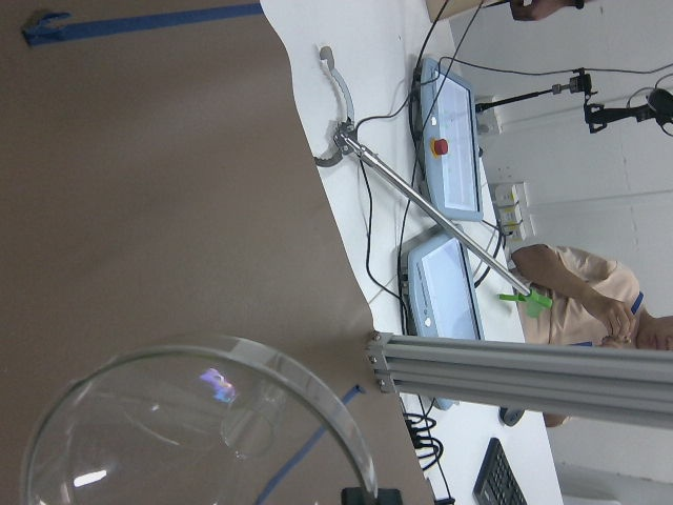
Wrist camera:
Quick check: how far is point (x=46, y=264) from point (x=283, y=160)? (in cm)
The distance is about 24.3 cm.

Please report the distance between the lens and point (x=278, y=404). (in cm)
Depth: 22.9 cm.

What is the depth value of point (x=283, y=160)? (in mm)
I'd say 494 mm.

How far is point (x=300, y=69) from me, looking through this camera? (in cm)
Around 66.6 cm.

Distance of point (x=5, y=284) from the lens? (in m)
Estimated at 0.302 m.

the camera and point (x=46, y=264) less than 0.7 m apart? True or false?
true

